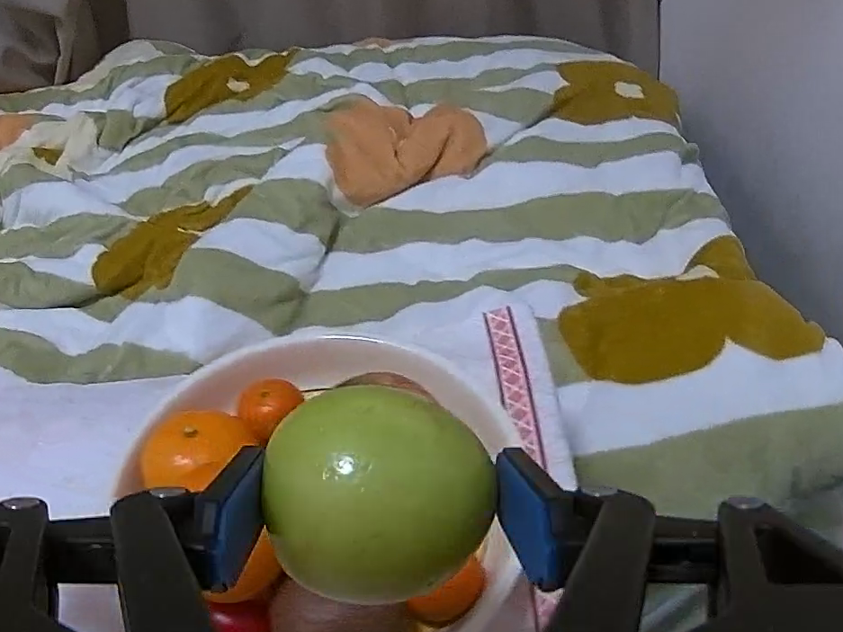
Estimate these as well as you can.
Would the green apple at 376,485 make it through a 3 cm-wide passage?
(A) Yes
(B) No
(B) No
